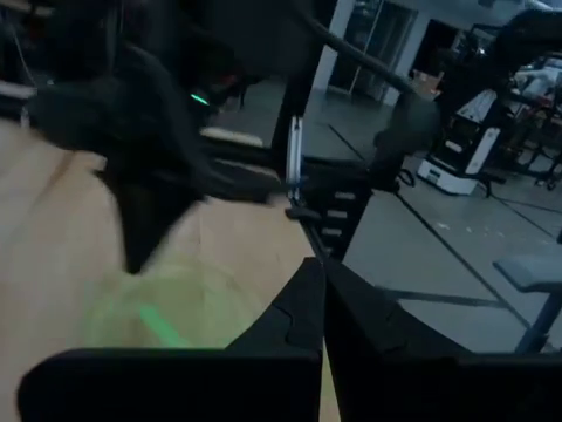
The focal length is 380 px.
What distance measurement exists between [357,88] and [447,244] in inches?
154.14

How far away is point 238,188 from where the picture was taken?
24.5 centimetres

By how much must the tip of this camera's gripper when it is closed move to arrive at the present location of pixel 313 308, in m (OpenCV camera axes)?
(-0.007, -0.001, -0.036)

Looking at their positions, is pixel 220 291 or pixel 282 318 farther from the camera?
pixel 220 291

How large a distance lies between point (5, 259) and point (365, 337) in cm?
38.9

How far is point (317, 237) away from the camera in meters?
0.56

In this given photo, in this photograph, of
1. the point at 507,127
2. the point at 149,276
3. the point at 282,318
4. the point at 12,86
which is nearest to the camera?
the point at 282,318

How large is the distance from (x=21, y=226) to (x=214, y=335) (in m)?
0.23

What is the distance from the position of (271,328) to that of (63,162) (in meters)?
0.57

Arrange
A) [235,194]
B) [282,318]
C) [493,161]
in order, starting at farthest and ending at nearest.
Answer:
1. [493,161]
2. [235,194]
3. [282,318]

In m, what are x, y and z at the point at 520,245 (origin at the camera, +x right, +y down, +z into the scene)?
(2.101, 0.303, 3.235)

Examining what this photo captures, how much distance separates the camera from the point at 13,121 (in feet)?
2.00

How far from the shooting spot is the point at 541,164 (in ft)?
14.30

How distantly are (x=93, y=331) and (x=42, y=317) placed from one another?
0.135ft

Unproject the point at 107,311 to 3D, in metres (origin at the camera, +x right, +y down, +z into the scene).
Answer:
(-0.150, 0.087, 0.330)

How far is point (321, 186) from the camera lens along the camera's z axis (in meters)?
0.77

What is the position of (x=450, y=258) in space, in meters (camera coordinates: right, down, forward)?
(1.192, 0.334, 2.623)

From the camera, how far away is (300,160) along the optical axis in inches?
27.26

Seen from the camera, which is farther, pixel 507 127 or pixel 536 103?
pixel 536 103

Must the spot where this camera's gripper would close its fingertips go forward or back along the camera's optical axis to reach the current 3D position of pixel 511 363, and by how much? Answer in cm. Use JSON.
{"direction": "back", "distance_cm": 7.5}

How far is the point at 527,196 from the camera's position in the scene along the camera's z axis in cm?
422.7

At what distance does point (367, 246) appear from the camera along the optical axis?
2.42m

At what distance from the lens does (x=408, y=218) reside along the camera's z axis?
3061mm

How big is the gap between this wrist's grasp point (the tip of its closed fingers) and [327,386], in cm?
25.3

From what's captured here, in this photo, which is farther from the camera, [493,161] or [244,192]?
[493,161]

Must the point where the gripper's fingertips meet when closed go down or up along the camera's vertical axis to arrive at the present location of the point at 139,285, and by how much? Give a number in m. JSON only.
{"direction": "down", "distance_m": 0.052}

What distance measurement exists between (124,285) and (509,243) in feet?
11.75
